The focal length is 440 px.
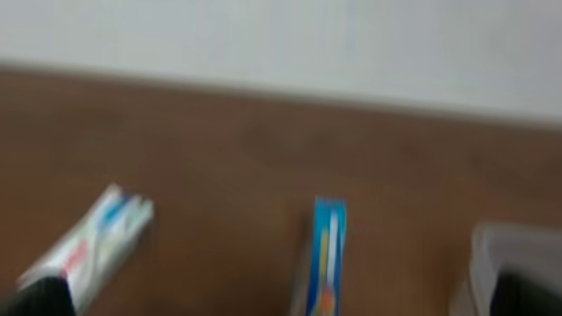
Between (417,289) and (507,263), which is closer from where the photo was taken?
(507,263)

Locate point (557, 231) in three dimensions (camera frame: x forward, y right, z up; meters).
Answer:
(0.495, 0.306, -0.081)

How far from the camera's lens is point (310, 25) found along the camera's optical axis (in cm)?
58.3

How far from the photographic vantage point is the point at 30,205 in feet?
1.49

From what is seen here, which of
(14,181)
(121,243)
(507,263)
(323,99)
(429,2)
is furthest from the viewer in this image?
(323,99)

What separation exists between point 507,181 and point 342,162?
8.03 inches

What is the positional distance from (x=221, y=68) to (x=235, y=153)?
156 millimetres

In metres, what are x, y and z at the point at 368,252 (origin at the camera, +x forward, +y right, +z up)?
(0.450, 0.088, -0.095)

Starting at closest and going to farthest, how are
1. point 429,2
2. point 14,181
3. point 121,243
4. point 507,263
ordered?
point 507,263
point 121,243
point 14,181
point 429,2

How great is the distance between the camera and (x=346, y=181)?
20.63 inches

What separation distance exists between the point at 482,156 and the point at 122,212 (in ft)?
1.47

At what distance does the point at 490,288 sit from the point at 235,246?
0.23m

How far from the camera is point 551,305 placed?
77 mm

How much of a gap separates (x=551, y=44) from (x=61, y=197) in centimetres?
63.8

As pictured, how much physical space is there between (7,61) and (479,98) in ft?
2.31

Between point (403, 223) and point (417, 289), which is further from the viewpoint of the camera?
point (403, 223)

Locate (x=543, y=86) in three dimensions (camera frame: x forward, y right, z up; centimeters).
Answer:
(62.8, 37.5, 10.3)

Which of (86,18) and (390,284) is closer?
(390,284)

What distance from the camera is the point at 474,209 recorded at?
0.51 m

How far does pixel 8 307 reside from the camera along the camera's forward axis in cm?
7.5

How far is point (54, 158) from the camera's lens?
20.01 inches

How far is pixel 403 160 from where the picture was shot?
1.838 ft

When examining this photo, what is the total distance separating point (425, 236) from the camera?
1.553ft
